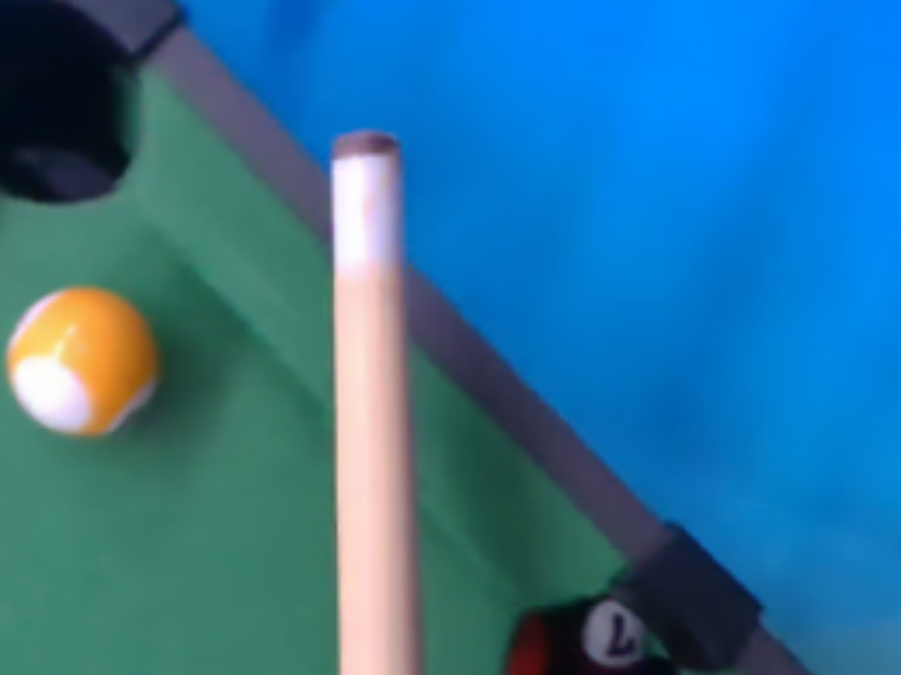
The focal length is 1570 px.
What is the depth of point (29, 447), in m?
0.291
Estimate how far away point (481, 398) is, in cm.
27.6
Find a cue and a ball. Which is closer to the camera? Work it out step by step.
Cue: pixel (380, 568), depth ≈ 17.6 cm
Ball: pixel (78, 349), depth ≈ 26.8 cm
Depths: 17.6 < 26.8
Answer: cue
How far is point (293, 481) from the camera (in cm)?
29.2
